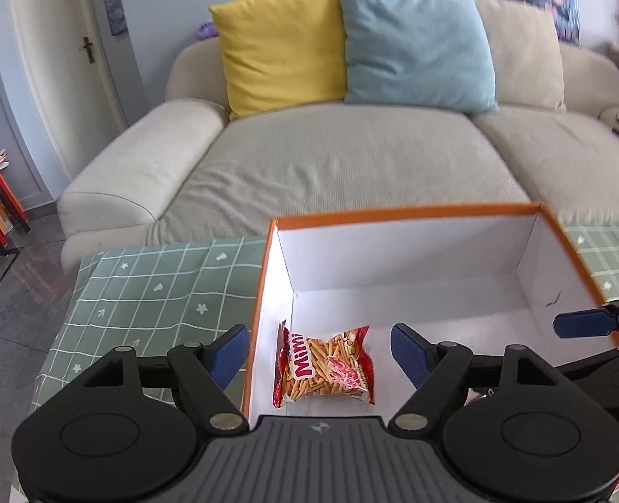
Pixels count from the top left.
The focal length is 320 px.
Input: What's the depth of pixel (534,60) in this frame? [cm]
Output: 67.5 cm
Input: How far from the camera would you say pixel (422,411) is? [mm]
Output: 62 mm
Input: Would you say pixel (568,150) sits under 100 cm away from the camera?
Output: yep
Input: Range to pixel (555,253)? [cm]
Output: 25.1 cm
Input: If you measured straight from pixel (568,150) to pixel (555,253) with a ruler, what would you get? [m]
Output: 0.535 m
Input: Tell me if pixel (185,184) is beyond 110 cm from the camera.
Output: nope
